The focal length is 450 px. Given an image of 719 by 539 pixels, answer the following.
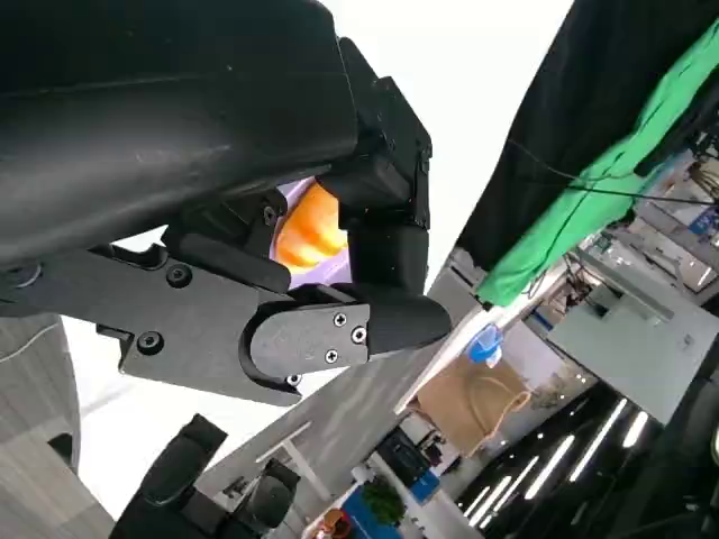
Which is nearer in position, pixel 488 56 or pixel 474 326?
pixel 488 56

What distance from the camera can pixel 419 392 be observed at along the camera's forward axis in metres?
1.442

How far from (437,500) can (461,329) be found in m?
5.503

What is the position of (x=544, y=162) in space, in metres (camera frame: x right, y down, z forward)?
(0.312, -0.192, 0.770)

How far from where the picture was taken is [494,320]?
1.400 metres

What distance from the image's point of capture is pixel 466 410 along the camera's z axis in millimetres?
1407

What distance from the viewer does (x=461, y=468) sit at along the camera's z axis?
239.80 inches

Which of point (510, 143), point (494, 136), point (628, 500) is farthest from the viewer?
point (628, 500)

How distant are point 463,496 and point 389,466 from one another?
3.546 feet

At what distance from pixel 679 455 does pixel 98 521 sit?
14.146 ft

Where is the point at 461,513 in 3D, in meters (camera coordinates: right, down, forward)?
(1.231, 3.133, 5.648)

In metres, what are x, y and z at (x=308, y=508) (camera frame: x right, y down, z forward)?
(-0.557, 2.326, 4.299)

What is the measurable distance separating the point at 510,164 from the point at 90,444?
2.452 feet

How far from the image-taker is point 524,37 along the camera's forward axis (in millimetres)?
428

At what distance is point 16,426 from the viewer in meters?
1.314

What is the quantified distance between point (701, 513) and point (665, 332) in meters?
3.047

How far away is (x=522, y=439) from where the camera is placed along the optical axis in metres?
6.164

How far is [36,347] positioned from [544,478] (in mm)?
5372

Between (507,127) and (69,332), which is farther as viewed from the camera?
(507,127)

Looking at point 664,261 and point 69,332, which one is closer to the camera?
point 69,332

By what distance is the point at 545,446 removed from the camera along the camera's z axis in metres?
5.845

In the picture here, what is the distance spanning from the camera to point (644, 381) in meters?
1.164

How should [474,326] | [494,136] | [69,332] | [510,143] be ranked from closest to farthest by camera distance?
[69,332], [494,136], [510,143], [474,326]
